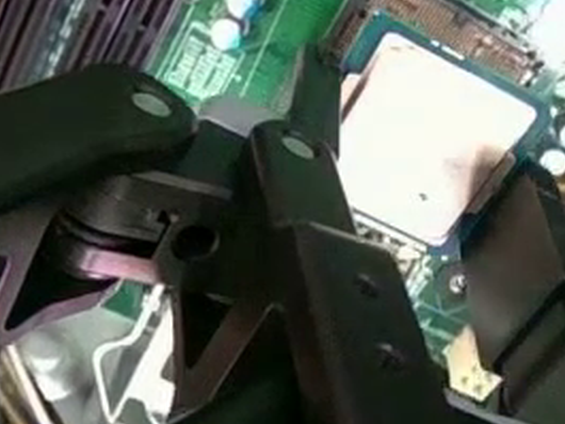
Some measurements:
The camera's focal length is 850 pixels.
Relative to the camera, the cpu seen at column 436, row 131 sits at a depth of 5.8 in.
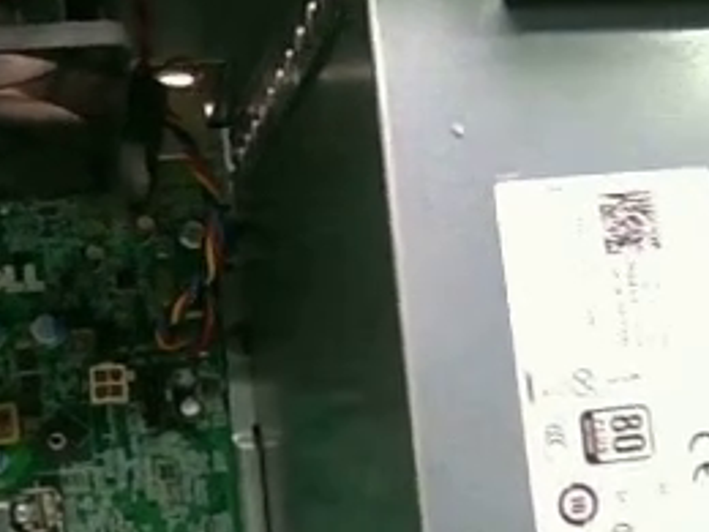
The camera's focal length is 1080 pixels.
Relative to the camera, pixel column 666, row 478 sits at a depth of 7.0 in.
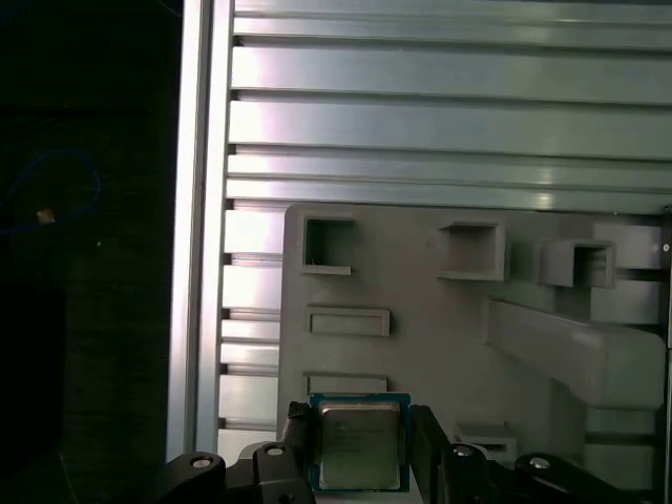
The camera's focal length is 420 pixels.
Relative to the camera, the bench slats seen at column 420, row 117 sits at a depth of 11.8 in.
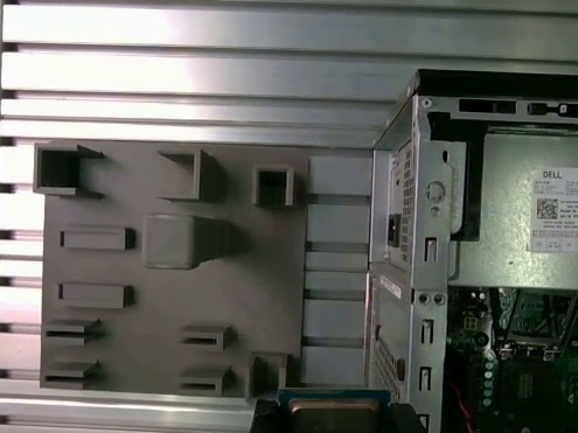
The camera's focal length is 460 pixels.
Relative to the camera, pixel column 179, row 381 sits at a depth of 14.5 in.
